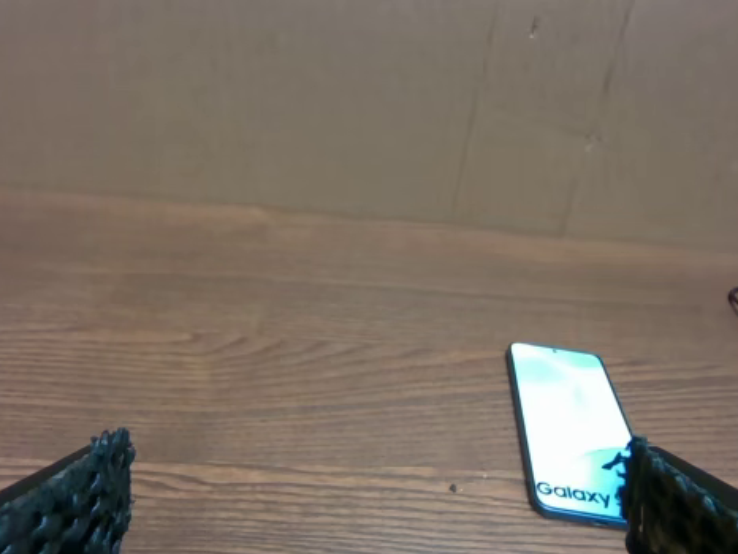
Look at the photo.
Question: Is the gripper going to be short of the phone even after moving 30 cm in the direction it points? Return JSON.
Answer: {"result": false}

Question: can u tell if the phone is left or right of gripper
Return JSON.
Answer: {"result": "right"}

